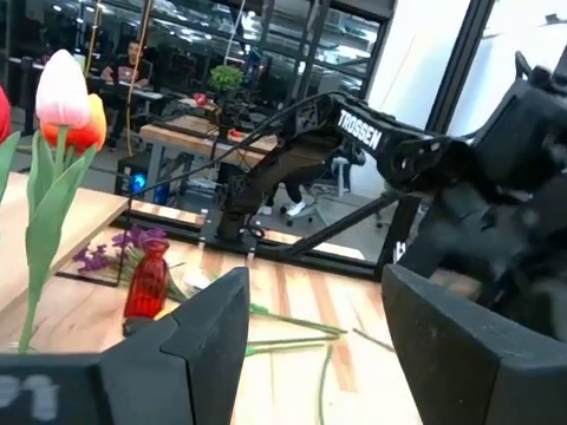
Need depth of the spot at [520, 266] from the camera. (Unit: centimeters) 22.6 cm
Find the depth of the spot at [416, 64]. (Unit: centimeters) 461.7 cm
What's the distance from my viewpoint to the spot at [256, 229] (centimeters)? 89.3 cm
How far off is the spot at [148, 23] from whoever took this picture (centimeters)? 417.7 cm
